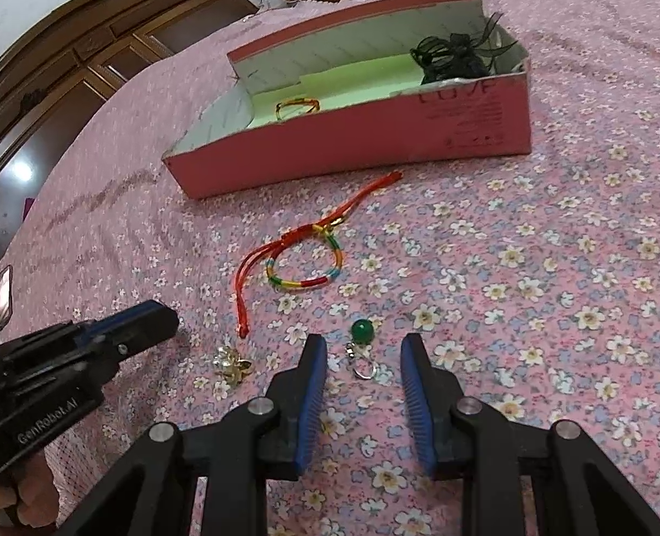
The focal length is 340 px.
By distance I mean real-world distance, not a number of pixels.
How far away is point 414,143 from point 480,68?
0.283 feet

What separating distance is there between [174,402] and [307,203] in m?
0.146

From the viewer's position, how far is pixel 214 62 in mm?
594

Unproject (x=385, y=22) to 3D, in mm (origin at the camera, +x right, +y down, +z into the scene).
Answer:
(46, -227, 246)

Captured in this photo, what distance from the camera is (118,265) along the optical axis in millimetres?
274

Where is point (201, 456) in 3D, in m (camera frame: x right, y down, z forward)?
(-0.032, 0.046, 0.068)

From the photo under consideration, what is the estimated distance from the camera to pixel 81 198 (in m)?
0.445

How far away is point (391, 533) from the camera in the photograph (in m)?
0.082

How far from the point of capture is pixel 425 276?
14.6 centimetres

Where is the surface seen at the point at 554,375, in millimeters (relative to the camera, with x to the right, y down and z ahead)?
(78, 39, 95)

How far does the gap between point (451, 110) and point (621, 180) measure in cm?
10.2

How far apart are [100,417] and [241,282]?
0.145 meters

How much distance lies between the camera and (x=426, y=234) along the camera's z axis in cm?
16.0

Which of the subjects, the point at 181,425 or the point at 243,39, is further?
the point at 243,39

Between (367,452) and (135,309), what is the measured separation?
0.474 ft

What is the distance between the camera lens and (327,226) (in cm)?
18.9

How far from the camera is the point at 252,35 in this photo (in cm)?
78.7

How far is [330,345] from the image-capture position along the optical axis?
143mm

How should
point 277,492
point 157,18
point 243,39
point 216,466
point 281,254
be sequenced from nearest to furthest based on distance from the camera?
point 216,466 < point 277,492 < point 281,254 < point 243,39 < point 157,18

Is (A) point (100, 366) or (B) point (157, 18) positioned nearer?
(A) point (100, 366)

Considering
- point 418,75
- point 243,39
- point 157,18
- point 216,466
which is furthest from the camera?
point 157,18

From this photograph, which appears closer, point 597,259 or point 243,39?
point 597,259

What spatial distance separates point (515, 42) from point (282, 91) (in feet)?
0.821
